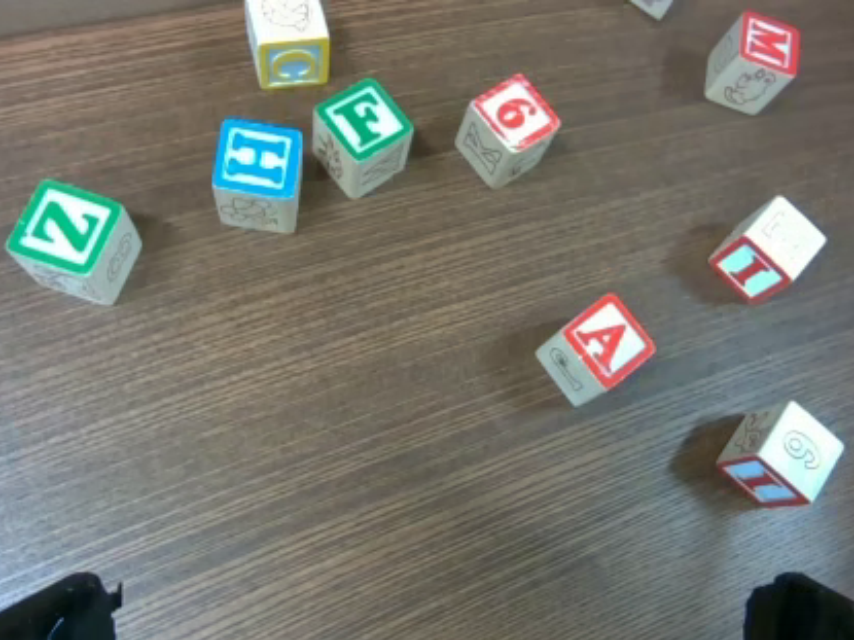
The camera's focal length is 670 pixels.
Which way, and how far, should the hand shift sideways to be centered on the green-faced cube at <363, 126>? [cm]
Left: 3.1 cm.
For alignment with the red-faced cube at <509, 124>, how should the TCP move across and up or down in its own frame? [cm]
Right: 2.6 cm, up: 4.3 cm.
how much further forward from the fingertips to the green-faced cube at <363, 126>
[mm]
202 mm.
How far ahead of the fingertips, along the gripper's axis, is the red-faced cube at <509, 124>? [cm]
21.8 cm.
